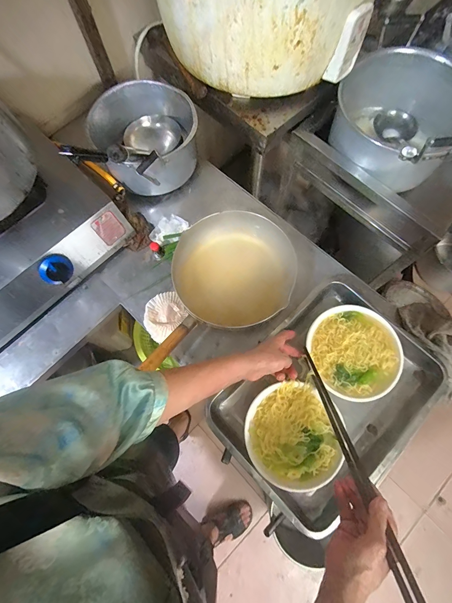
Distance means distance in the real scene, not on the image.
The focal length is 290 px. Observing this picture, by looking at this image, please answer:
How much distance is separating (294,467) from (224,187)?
60.3 cm

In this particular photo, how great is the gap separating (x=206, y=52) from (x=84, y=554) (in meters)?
0.77

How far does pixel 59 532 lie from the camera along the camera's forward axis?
20.6cm

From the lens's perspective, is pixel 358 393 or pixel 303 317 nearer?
pixel 358 393

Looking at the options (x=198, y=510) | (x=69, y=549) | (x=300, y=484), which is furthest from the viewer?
(x=198, y=510)

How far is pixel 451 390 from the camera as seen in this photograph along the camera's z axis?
540 mm

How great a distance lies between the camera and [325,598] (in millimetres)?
334

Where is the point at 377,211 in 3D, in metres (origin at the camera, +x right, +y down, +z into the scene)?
(0.402, -0.238, 0.775)

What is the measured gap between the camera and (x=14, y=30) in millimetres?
586

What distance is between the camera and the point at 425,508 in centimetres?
109.3

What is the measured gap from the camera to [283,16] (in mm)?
496

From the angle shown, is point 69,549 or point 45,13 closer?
point 69,549

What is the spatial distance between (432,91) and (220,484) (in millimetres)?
1365

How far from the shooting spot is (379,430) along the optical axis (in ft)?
1.76

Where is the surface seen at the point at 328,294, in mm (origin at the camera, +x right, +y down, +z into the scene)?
(216, -15, 616)

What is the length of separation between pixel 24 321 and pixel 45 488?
1.610ft

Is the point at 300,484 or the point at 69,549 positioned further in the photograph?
the point at 300,484

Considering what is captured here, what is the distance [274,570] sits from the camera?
104.6 cm

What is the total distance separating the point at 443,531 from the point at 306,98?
5.042 feet

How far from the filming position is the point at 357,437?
21.49 inches

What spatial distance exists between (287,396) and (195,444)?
0.79 metres

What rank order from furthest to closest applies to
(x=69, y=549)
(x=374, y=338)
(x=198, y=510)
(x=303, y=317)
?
1. (x=198, y=510)
2. (x=303, y=317)
3. (x=374, y=338)
4. (x=69, y=549)

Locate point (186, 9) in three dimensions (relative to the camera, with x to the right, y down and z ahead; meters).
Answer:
(-0.072, -0.528, 0.531)
